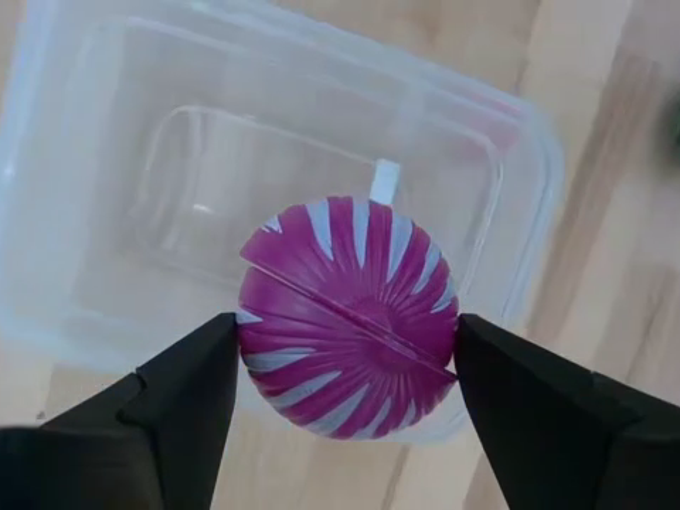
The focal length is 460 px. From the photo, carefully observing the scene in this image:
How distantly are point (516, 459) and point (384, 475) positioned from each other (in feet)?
0.626

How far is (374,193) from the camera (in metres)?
0.231

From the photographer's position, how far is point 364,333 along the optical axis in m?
0.098

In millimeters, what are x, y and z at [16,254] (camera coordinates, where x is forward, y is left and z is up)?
(208, 155, 0)

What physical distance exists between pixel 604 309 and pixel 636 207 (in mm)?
57

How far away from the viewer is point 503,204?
24.3 centimetres

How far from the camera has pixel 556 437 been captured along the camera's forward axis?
0.234ft

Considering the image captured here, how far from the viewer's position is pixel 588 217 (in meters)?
0.251

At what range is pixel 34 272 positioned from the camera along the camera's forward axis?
0.210 metres

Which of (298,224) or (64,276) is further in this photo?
(64,276)

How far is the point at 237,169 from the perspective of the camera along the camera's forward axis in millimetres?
219

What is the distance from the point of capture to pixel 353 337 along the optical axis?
98 mm

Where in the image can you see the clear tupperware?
[67,169]

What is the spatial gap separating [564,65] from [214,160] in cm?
18.1

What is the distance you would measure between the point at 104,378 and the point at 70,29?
0.166m

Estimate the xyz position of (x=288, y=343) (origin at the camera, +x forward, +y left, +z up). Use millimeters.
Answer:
(97, 11, -19)

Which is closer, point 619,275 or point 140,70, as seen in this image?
point 140,70
